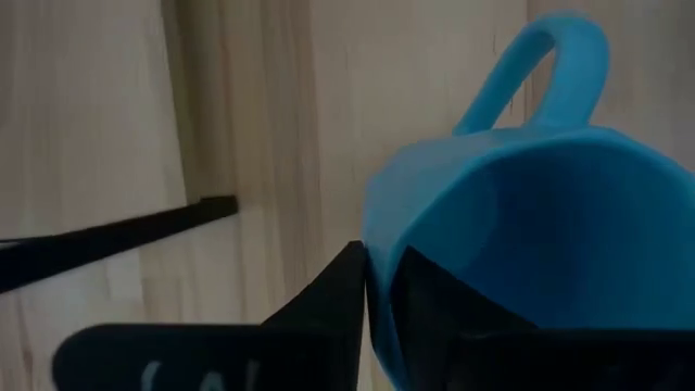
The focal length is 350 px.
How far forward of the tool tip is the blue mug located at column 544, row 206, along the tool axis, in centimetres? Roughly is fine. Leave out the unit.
3
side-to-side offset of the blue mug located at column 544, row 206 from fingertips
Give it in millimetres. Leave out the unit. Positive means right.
66
